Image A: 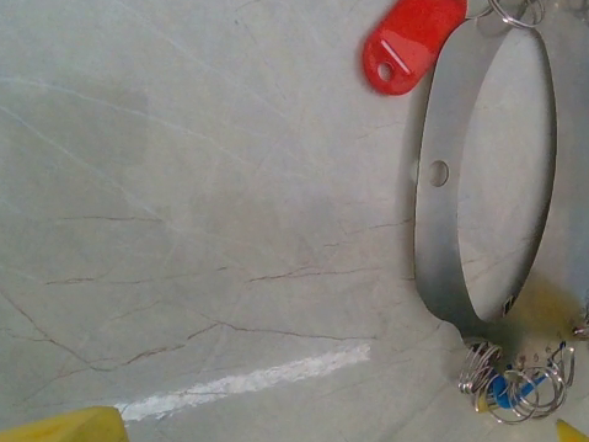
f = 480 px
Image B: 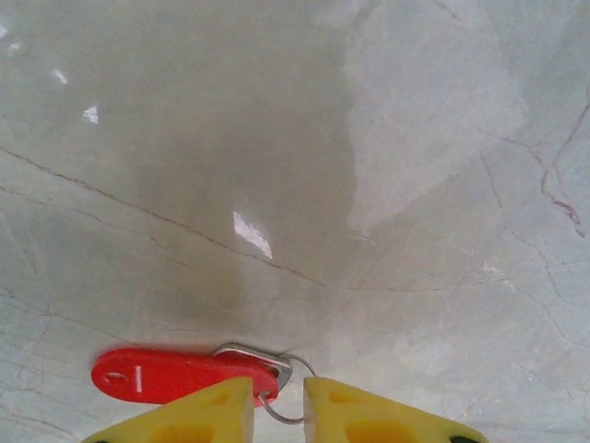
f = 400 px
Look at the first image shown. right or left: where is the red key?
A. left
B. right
B.
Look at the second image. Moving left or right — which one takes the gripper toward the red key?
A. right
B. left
B.
